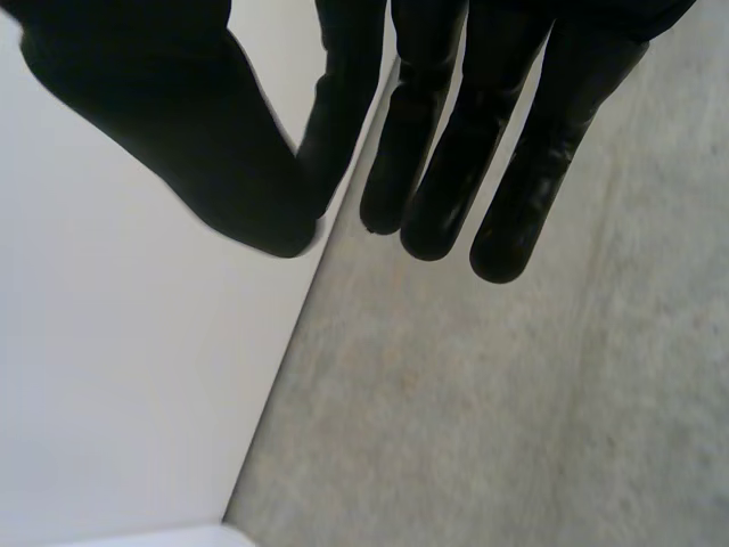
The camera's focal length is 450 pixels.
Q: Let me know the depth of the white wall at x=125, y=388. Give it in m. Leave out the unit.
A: 0.744
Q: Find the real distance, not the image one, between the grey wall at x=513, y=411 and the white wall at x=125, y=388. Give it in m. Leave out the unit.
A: 0.634
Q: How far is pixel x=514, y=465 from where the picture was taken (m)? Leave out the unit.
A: 0.680
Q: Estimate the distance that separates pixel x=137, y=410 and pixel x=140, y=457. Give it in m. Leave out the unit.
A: 0.090
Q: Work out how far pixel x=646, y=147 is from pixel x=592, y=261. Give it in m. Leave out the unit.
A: 0.210
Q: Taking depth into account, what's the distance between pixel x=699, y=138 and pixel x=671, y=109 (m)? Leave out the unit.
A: 0.072
